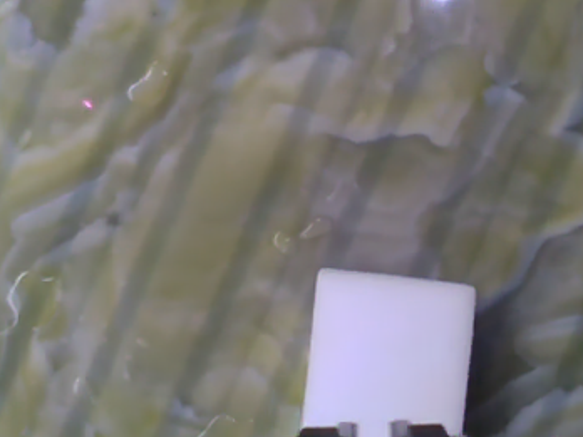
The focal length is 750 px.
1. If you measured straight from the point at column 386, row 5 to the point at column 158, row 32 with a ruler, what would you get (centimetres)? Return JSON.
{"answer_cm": 10.8}
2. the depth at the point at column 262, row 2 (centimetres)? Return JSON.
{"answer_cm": 36.1}
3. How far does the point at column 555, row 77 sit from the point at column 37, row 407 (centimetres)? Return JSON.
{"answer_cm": 28.5}
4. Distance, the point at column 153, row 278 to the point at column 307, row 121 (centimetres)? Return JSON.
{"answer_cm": 10.3}
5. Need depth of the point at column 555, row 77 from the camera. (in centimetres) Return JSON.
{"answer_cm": 34.0}
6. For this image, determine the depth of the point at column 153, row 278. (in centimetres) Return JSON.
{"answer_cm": 36.4}
